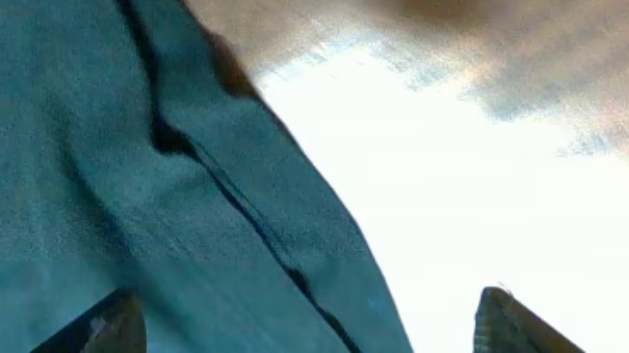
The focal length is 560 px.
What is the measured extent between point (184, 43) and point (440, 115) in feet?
0.201

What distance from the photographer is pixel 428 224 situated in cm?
13.9

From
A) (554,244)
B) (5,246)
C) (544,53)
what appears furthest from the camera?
(5,246)

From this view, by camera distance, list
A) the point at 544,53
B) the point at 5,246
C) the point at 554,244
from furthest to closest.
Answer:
the point at 5,246 > the point at 554,244 > the point at 544,53

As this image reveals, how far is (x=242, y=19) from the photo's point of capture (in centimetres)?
12.2

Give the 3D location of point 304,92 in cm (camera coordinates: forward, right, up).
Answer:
(12.8, -0.2, 1.9)

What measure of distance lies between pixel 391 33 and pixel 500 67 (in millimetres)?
25

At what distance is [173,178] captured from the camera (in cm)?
14.4

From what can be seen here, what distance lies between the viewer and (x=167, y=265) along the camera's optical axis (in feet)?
0.514

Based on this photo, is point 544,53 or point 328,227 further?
point 328,227

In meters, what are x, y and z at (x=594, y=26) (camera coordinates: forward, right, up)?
(0.111, 0.057, 0.031)

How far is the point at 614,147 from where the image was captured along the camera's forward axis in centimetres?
12.3

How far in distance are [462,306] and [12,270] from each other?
0.432 feet

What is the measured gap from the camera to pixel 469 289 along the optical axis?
5.77 inches

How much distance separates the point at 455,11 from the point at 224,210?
0.076 m

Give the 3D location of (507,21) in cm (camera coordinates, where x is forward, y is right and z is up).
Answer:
(11.3, 4.0, 3.2)

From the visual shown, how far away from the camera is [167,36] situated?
126mm

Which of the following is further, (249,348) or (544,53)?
(249,348)

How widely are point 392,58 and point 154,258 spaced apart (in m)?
0.086

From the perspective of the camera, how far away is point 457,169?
0.131 metres

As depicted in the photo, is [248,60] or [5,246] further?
[5,246]

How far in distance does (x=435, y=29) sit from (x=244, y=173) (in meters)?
0.058

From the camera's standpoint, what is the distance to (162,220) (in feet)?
0.494
